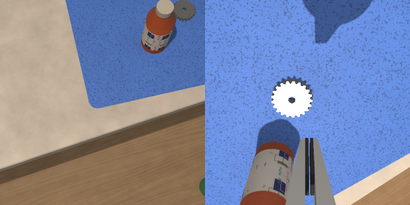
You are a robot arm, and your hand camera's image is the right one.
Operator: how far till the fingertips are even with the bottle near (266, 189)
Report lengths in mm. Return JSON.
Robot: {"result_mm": 42}
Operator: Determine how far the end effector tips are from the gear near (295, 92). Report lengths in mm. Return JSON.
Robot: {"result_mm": 117}
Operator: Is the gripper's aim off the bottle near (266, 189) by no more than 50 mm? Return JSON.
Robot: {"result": false}
